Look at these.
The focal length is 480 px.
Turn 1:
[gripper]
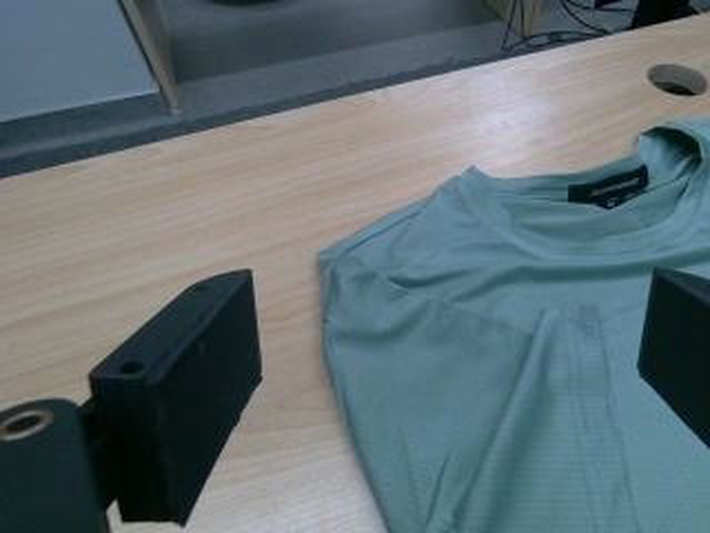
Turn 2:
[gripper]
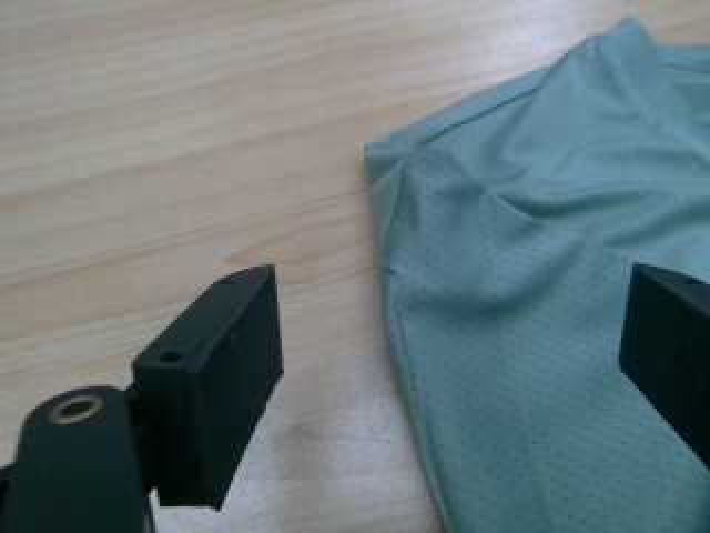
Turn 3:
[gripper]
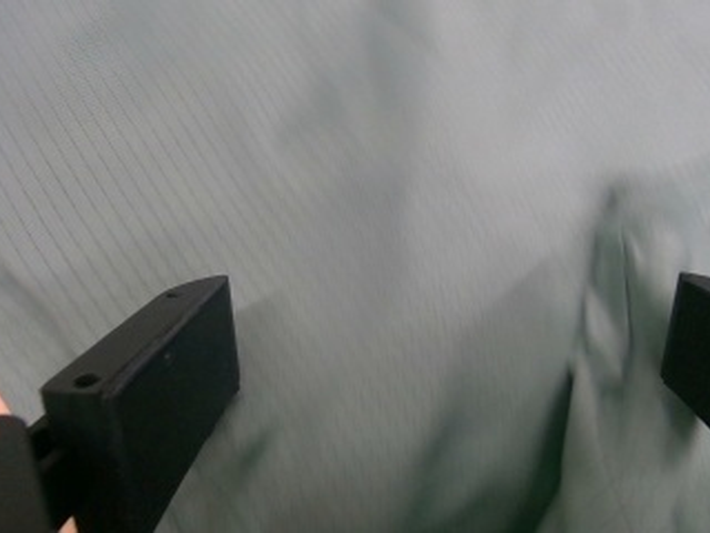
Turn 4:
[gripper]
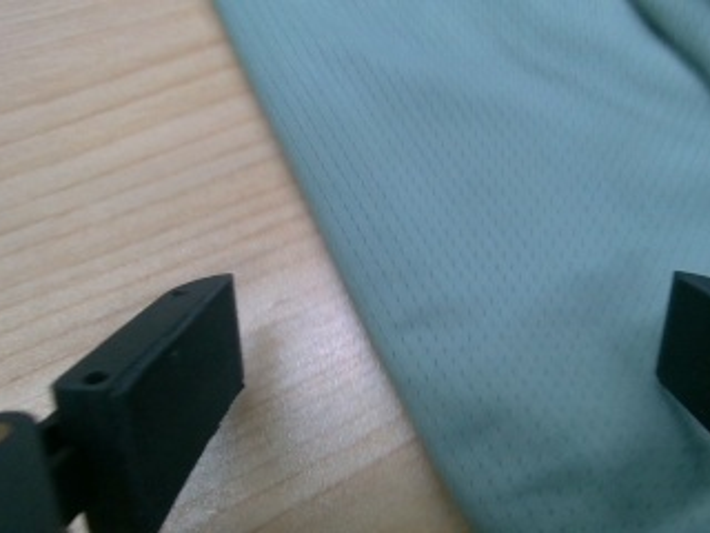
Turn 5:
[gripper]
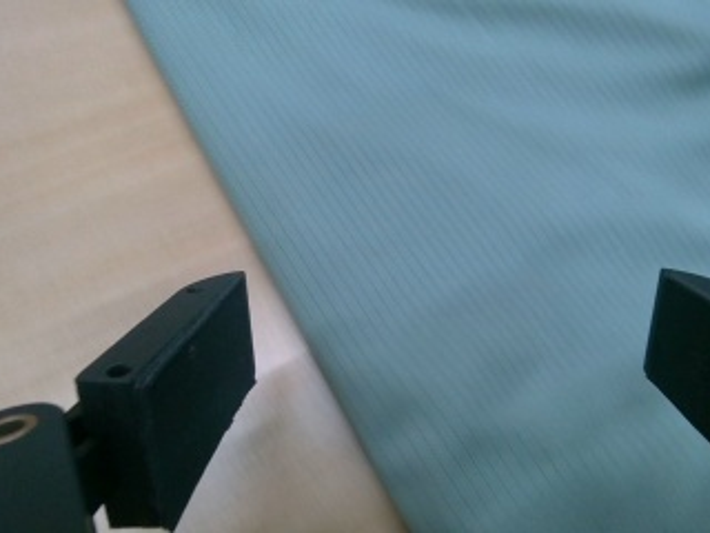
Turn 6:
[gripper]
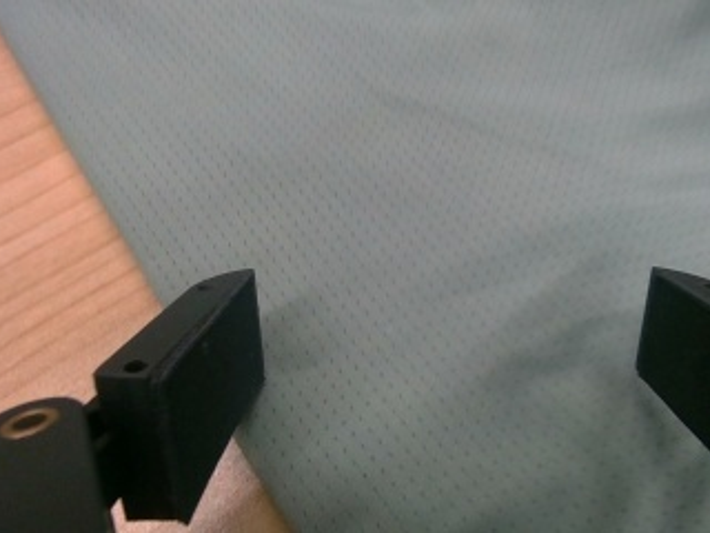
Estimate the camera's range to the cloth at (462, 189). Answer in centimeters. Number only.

12.0

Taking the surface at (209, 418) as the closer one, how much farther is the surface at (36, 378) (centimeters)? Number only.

4.0

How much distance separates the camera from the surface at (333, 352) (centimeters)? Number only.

9.6

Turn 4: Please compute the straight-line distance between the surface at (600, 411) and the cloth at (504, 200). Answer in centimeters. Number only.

5.1

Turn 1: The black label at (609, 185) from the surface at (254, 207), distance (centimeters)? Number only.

22.9

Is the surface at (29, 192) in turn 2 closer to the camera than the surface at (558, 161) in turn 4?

no

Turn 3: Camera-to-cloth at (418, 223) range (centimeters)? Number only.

11.8

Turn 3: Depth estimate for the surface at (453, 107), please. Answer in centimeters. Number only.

14.3

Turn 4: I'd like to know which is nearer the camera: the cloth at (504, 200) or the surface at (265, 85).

cloth at (504, 200)

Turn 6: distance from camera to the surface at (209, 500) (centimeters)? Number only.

9.0

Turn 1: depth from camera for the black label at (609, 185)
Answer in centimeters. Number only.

28.8

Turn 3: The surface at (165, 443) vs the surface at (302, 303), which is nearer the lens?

surface at (165, 443)

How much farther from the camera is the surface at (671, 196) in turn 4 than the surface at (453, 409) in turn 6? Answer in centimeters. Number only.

2.3

